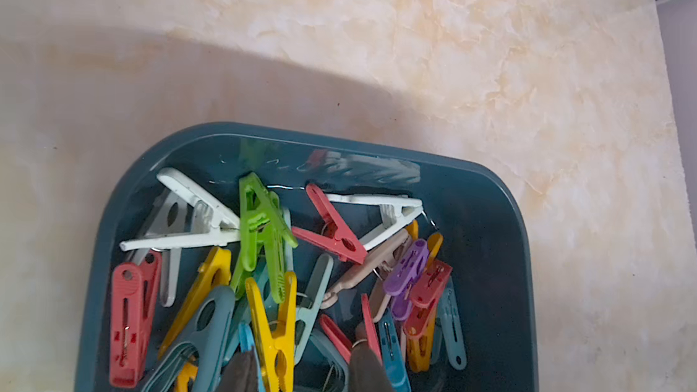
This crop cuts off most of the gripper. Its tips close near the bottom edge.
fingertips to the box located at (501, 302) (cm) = 22.3
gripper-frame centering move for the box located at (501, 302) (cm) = 13.4 to the right and 11.7 down
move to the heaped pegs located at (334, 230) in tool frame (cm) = 2.4 to the right, 6.9 down and 14.1 forward
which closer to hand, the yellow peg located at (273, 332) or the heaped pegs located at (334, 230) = yellow peg
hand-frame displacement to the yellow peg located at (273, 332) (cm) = 1.1 to the left, 9.0 down and 8.9 forward
